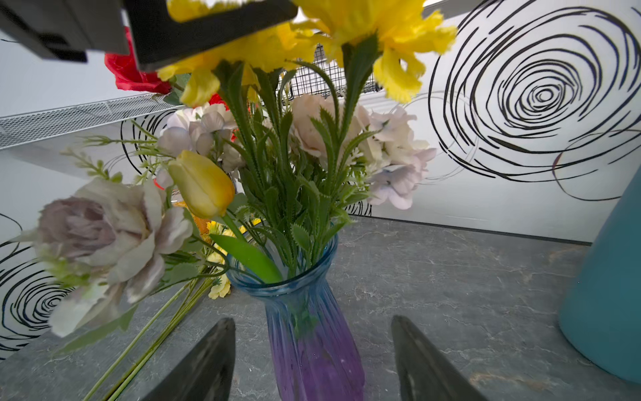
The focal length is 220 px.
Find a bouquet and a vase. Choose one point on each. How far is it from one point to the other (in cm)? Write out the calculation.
Bouquet: pixel (310, 155), depth ≈ 15.1 cm
Vase: pixel (314, 353), depth ≈ 21.1 cm
Difference in the image plane ≈ 16.3 cm
Depth difference = 21.1 - 15.1 = 6.0 cm
Total distance = √(difference in the image plane² + depth difference²) = √(16.3² + 6.0²) = 17.4 cm
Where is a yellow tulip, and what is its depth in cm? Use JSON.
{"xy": [205, 185], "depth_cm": 14.2}
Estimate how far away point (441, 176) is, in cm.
50.9
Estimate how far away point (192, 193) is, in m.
0.14
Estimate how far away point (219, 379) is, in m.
0.08
